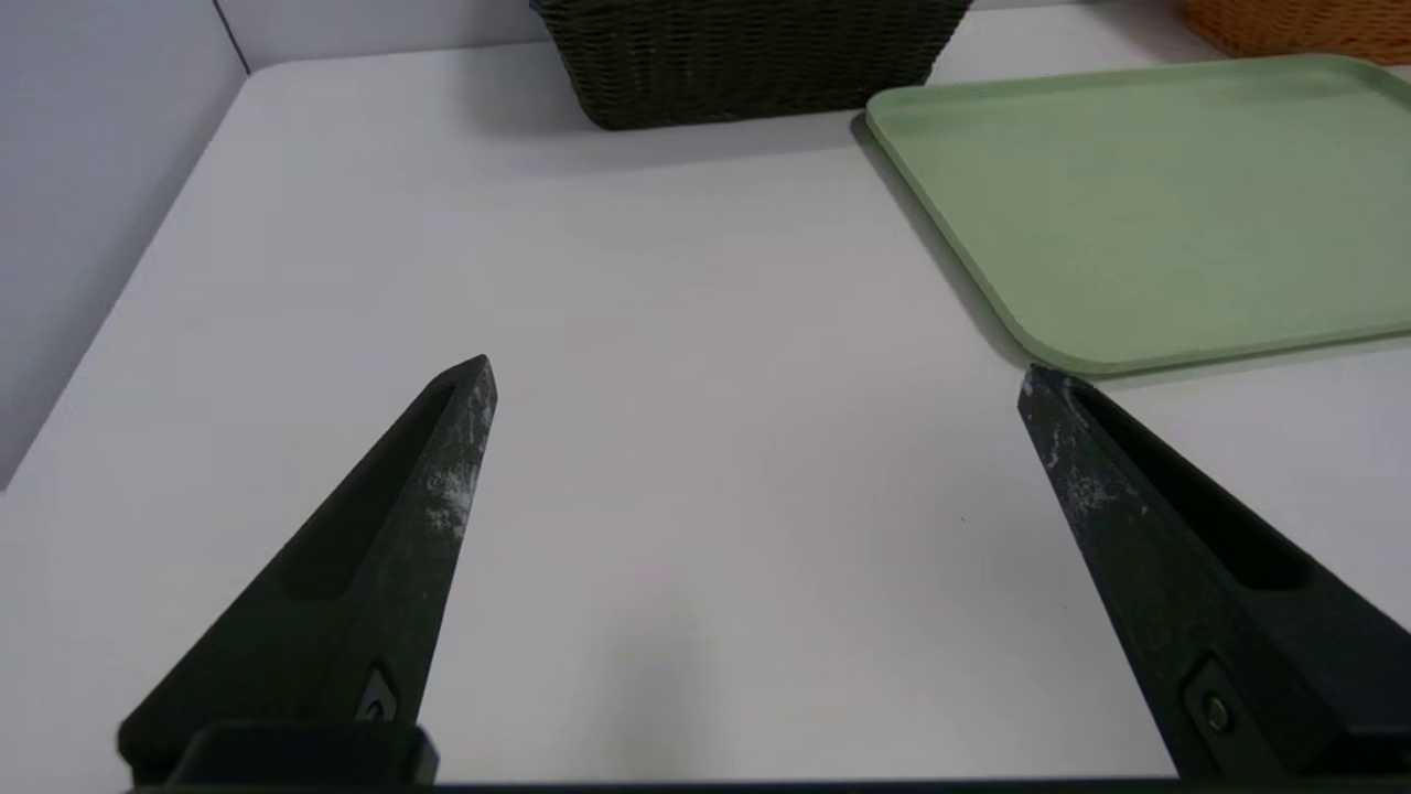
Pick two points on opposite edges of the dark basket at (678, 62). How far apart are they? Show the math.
Real size ~ 24.0 cm
Opposite edges: (564, 64), (932, 64)
Size in the image = 932 - 564 = 368 px
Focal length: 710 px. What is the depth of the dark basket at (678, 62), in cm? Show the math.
Depth = focal length * real size / size in the image = 710 * 24.0 / 368 = 46.3 cm
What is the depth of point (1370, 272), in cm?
35.2
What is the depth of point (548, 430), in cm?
29.3
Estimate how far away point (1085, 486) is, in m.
0.10
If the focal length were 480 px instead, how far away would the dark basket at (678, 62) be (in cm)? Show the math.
Depth = focal length * real size / size in the image = 480 * 24.0 / 368 = 31.3 cm
